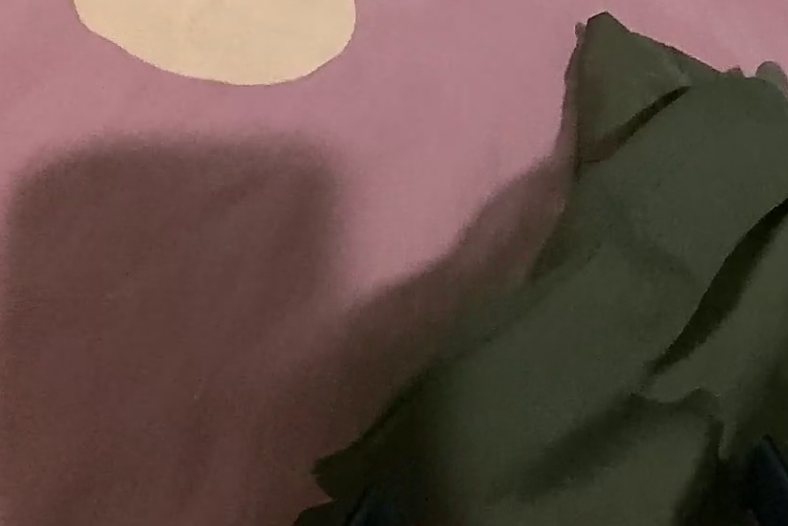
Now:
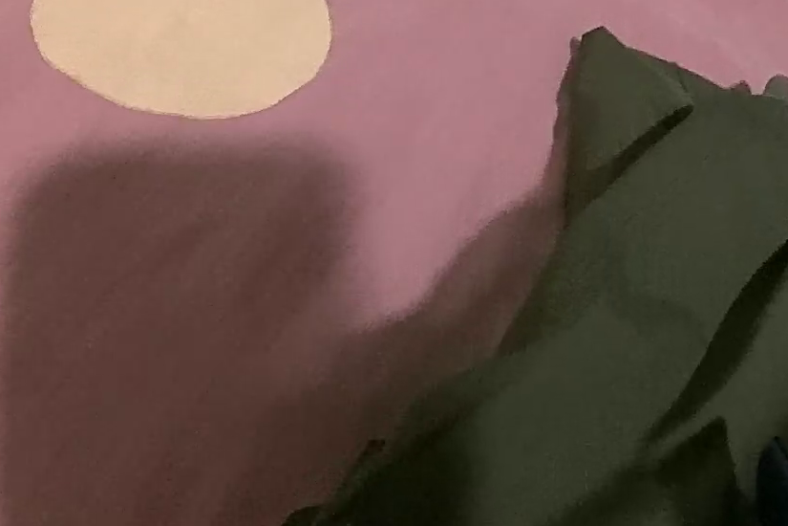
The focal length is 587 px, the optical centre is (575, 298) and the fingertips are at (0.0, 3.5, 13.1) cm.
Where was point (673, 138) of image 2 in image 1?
[670, 113]
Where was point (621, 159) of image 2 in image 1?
[624, 130]
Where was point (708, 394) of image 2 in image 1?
[700, 338]
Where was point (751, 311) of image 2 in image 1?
[743, 265]
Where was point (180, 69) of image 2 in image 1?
[218, 41]
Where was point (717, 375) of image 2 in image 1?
[718, 319]
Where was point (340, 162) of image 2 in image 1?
[360, 134]
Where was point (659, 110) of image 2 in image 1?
[658, 88]
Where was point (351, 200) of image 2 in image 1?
[370, 170]
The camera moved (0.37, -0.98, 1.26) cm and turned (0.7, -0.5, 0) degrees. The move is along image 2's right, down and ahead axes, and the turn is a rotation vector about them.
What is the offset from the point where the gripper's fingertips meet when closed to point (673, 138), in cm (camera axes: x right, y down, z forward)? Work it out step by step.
Same point in image 1: (670, 113)
Lens distortion: too large to triangulate
Estimated depth ≈ 16.4 cm
Right of the camera = (x - centre x) * depth / focal length = (673 - 575) * 16.4 / 587 = 2.7 cm
Down from the camera = (y - centre y) * depth / focal length = (138 - 298) * 16.4 / 587 = -4.5 cm
Offset = (right, down, depth) - fingertips = (2.7, -4.5, 16.4) - (0.0, 3.5, 13.1) = (2.7, -8.0, 3.3) cm
Between the fingers? no
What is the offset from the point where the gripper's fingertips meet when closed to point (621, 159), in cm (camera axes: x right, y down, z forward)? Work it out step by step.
Same point in image 1: (624, 130)
Lens distortion: too large to triangulate
Estimated depth ≈ 16.9 cm
Right of the camera = (x - centre x) * depth / focal length = (621 - 575) * 16.9 / 587 = 1.3 cm
Down from the camera = (y - centre y) * depth / focal length = (159 - 298) * 16.9 / 587 = -4.0 cm
Offset = (right, down, depth) - fingertips = (1.3, -4.0, 16.9) - (0.0, 3.5, 13.1) = (1.3, -7.5, 3.8) cm
Between the fingers? no
